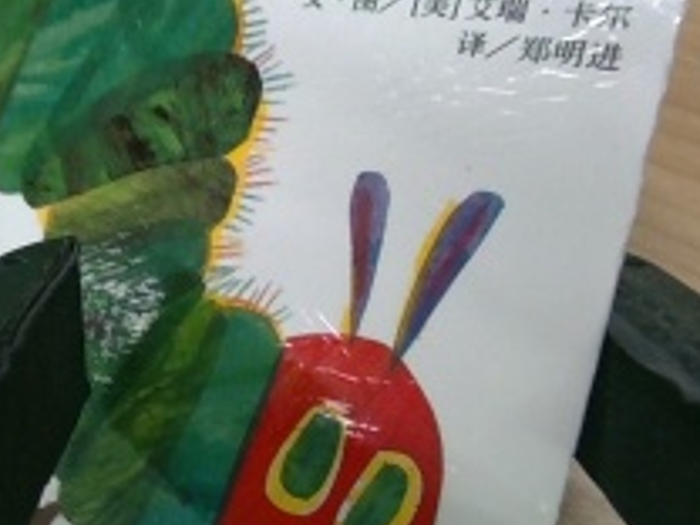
Prompt: How far away does pixel (62,516) sit from the point where this was shot? Use cm. No need to be exact. Format: JSON
Response: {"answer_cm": 9}

Prompt: Is pixel (620,257) at less than 10 cm from the camera? Format: JSON
Response: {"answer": true}

Prompt: the depth at pixel (324,297)? Use cm. No need to be exact. Format: JSON
Response: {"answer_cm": 9}

Prompt: 5 cm: is pixel (243,311) farther than that from the camera? Format: JSON
Response: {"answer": true}

